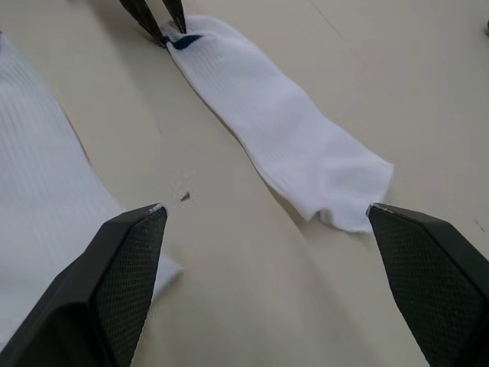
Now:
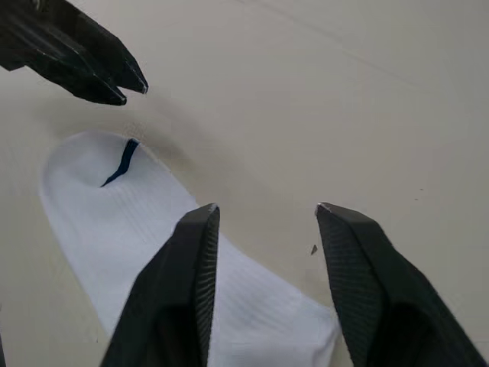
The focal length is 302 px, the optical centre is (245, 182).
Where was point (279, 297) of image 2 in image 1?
hidden
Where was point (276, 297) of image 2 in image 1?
hidden
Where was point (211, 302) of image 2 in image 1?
on the gripper
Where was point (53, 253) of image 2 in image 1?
out of view
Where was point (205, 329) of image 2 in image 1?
on the gripper
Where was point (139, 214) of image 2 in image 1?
[15, 111]
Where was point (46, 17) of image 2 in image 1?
out of view
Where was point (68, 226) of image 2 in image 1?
out of view
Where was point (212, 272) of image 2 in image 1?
on the gripper
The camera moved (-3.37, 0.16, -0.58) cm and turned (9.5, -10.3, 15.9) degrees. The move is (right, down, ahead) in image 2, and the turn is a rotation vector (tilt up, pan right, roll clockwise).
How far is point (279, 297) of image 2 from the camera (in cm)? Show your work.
Same point in image 1: hidden, so can't triangulate
Depth by eye ≈ 16.6 cm
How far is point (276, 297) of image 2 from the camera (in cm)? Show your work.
Same point in image 1: hidden, so can't triangulate
Depth by eye ≈ 16.6 cm
